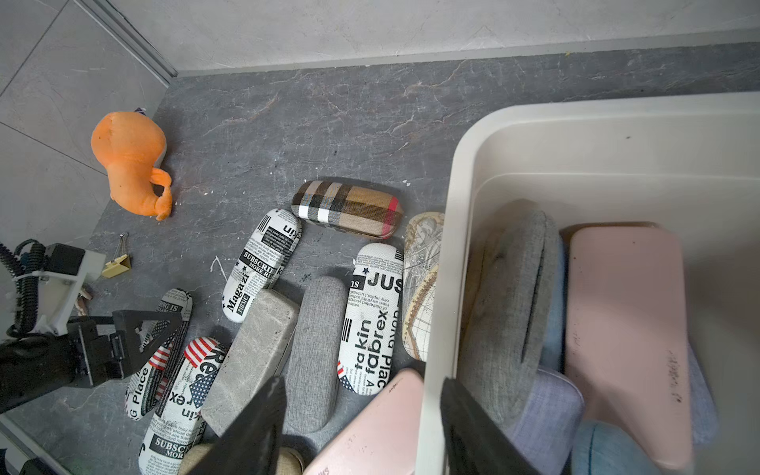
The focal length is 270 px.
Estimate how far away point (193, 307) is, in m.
0.420
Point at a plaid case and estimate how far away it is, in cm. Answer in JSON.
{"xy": [354, 210], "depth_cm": 34.5}
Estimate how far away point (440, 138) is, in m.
0.385
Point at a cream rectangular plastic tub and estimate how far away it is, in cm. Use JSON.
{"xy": [655, 159], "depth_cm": 17.3}
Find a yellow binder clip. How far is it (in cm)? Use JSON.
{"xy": [117, 266], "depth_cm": 47.8}
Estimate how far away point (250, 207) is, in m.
0.448
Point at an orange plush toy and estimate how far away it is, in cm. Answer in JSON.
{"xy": [128, 142], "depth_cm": 48.6}
